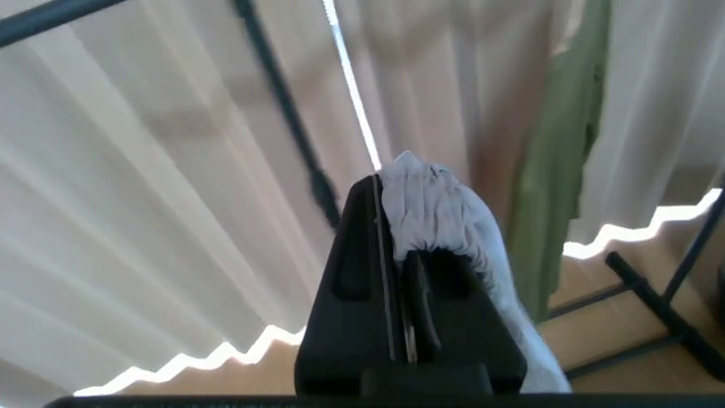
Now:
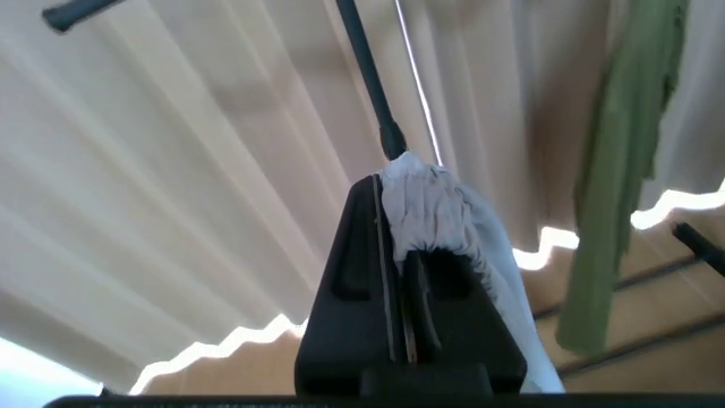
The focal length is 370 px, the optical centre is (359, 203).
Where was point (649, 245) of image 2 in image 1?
[585, 273]
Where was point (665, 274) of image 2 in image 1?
[598, 302]
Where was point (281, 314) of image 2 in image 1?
[226, 342]
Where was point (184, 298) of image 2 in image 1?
[118, 323]
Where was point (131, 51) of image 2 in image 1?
[50, 74]
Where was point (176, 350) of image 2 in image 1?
[109, 376]
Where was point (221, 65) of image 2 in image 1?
[153, 92]
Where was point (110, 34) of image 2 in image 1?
[29, 57]
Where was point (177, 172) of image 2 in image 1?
[107, 198]
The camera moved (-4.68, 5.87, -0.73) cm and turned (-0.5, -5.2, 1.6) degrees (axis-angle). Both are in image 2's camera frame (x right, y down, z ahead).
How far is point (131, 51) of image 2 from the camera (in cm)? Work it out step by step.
In image 1: (50, 74)
Lens distortion: small
Without the rotation = (50, 74) rotated by (0.5, 5.2, -1.6) degrees = (99, 87)
Shift in y = 87 - 51 = 36 px
Pixels from centre = 87 - 203 = -116 px
Depth = (focal length × move down - pixels from centre × move ahead) / shift = (370 × 5.87 - (-116) × (-0.73)) / 36 = (2171.9 - 84.68) / 36 = 2087.22 / 36 = 58.0 cm
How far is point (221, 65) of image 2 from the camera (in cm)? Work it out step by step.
In image 1: (153, 92)
Lens distortion: small
Without the rotation = (153, 92) rotated by (0.5, 5.2, -1.6) degrees = (192, 99)
Shift in y = 99 - 65 = 34 px
Pixels from centre = 99 - 203 = -104 px
Depth = (focal length × move down - pixels from centre × move ahead) / shift = (370 × 5.87 - (-104) × (-0.73)) / 34 = (2171.9 - 75.92) / 34 = 2095.98 / 34 = 61.6 cm
